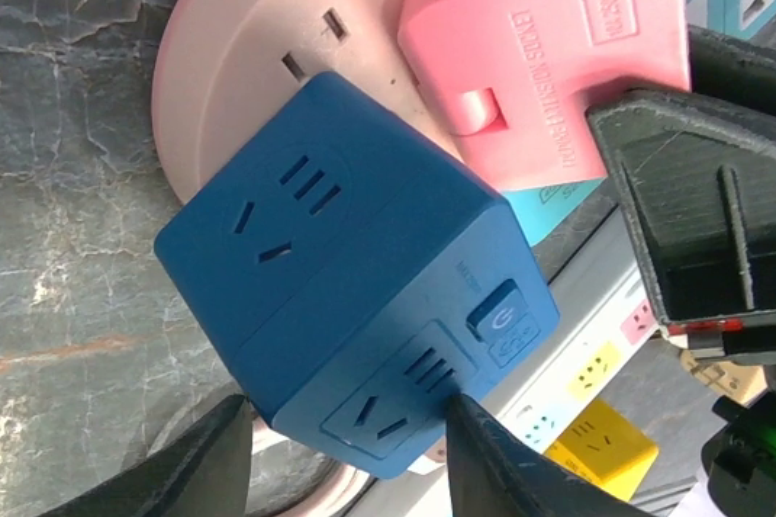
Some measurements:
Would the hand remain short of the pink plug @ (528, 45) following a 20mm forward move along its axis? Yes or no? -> yes
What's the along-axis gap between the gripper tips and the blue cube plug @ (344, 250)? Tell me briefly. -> The gripper's remaining advance to be level with the blue cube plug @ (344, 250) is 0.008m.
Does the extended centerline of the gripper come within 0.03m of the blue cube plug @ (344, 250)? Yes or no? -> no
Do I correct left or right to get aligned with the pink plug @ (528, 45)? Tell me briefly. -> To grasp the pink plug @ (528, 45), the jaws have to slide right.
